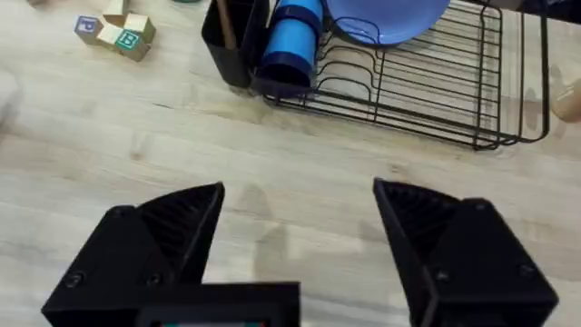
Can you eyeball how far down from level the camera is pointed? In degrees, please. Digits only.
73
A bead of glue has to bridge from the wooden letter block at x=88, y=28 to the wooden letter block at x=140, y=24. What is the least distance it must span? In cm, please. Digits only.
3.4
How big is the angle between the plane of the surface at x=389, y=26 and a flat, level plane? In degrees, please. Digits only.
61
